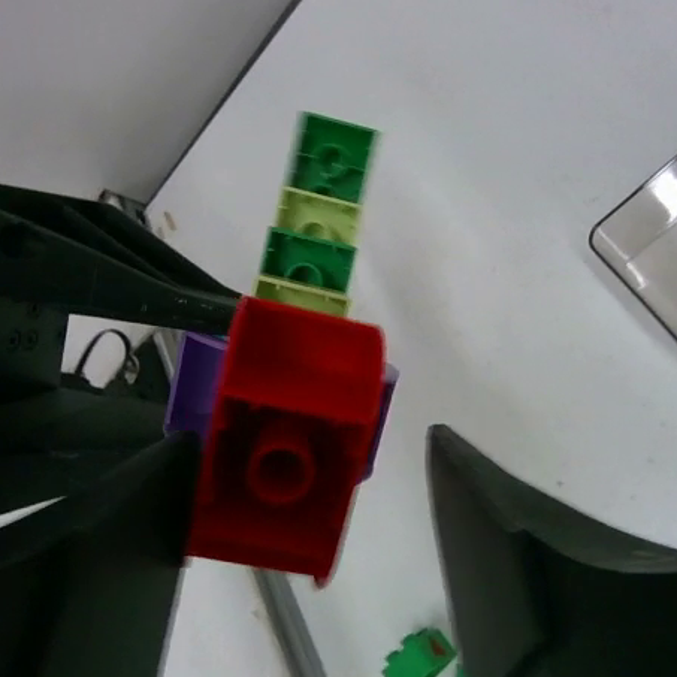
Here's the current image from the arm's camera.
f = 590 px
Q1. Which vertical rule-of-thirds line is the purple brick @ (193,392) nearer to: right or left?
A1. Left

Q2. If I'm facing the camera, should I look to my left or right of the bright green brick @ (296,257) to find the purple brick @ (193,392)?
A2. Right

